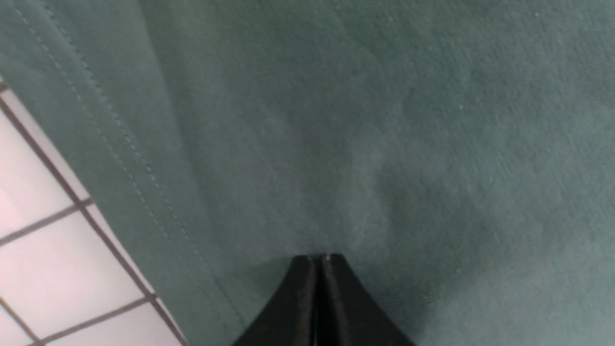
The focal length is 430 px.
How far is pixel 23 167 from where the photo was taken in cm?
12.9

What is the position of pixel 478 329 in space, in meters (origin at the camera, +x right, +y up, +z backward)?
(0.052, -0.046, -0.134)

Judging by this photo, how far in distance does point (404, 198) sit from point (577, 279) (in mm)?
58

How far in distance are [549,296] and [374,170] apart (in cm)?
6.6

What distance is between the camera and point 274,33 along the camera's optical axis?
0.355 feet

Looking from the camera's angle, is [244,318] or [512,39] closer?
[512,39]

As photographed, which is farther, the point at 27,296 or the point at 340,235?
the point at 27,296

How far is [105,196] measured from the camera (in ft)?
0.402

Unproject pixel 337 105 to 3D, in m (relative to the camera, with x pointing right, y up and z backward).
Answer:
(0.008, 0.019, -0.115)

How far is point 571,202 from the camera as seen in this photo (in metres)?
0.122

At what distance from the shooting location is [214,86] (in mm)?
113

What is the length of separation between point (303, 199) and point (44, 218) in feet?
0.269

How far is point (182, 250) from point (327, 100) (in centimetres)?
6.0

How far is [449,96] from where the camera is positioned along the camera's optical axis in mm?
113

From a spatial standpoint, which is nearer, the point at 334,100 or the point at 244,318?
the point at 334,100

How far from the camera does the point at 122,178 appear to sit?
4.73 inches

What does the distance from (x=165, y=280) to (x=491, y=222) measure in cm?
9.7

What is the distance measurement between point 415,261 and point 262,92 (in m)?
0.065

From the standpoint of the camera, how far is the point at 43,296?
14.7 cm

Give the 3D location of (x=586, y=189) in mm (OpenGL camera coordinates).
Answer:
(77, -3, -121)

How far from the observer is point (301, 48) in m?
0.110
